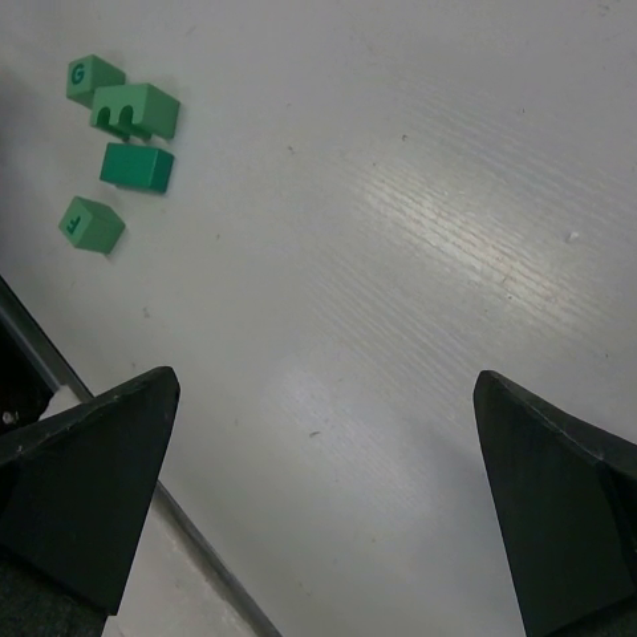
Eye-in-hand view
Question: Guess how far the green brick at column 90, row 224 is from the lens. Answer in cm.
Answer: 37.9

Question: Lateral offset, tool tip to the green brick at column 90, row 224? Answer in cm. Count right as positive.
Answer: -18.1

